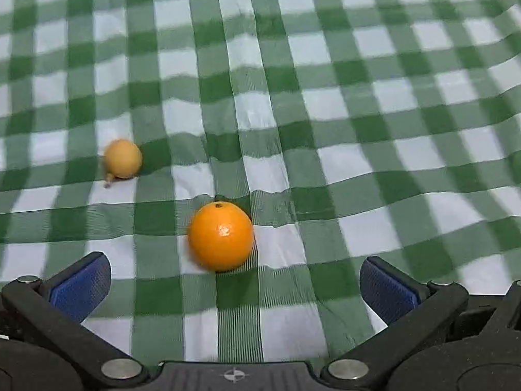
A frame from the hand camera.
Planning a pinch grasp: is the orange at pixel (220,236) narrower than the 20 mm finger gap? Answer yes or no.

No.

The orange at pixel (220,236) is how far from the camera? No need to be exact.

Around 0.20 m.

